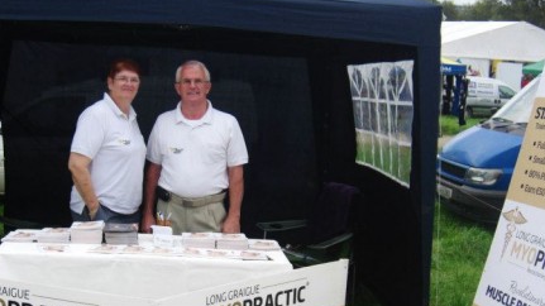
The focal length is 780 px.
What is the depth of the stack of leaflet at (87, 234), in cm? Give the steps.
Endpoints: (69, 233), (103, 233)
Real span ~ 15.4 cm
Apparent span = 103 - 69 = 34 px
Depth = focal length * real span / apparent span = 780 * 15.4 / 34 = 353.3 cm
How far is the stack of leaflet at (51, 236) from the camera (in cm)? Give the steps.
Endpoints: (36, 235), (70, 235)
Real span ~ 15.8 cm
Apparent span = 70 - 36 = 34 px
Depth = focal length * real span / apparent span = 780 * 15.8 / 34 = 362.5 cm
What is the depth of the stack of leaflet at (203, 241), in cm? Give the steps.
Endpoints: (181, 235), (220, 237)
Real span ~ 18.4 cm
Apparent span = sqrt((220 - 181)**2 + (237 - 235)**2) = 39 px
Depth = focal length * real span / apparent span = 780 * 18.4 / 39 = 368.0 cm
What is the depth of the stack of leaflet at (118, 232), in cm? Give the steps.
Endpoints: (103, 233), (138, 234)
Real span ~ 16.5 cm
Apparent span = sqrt((138 - 103)**2 + (234 - 233)**2) = 35 px
Depth = focal length * real span / apparent span = 780 * 16.5 / 35 = 367.7 cm
